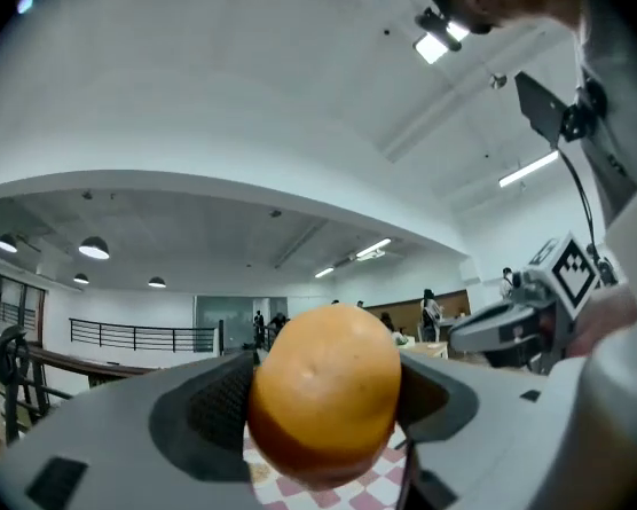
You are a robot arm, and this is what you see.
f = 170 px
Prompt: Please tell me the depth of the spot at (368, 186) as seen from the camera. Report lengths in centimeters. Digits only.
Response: 191.6

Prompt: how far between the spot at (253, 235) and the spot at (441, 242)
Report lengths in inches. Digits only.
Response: 170.2

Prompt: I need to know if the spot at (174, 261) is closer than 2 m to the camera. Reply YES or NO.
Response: NO

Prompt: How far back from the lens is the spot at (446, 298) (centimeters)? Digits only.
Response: 394.2

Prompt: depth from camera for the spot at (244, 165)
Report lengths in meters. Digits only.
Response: 1.175

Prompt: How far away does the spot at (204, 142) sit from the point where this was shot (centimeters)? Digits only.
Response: 106.7

